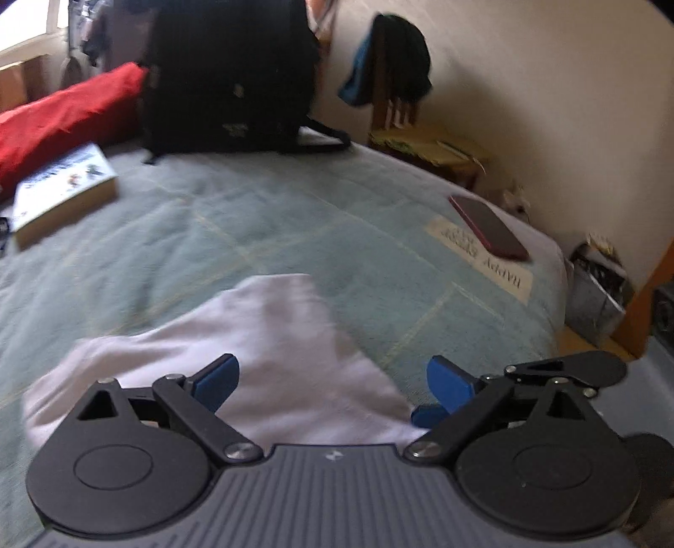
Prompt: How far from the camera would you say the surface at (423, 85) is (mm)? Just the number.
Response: 1042

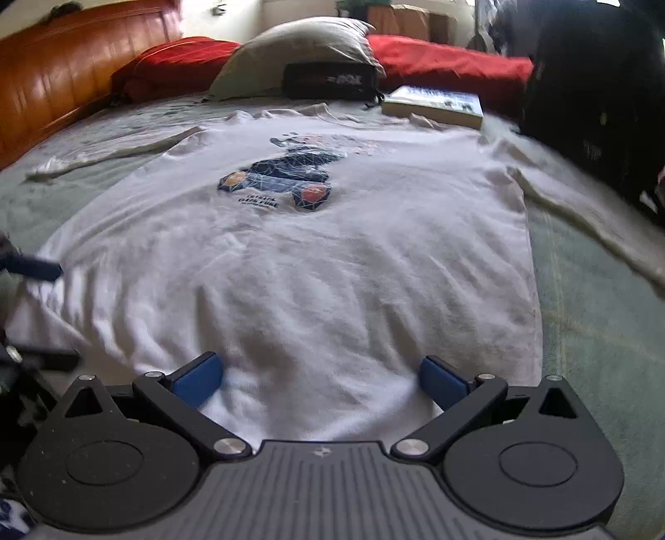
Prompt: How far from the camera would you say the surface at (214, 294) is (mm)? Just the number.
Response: 173

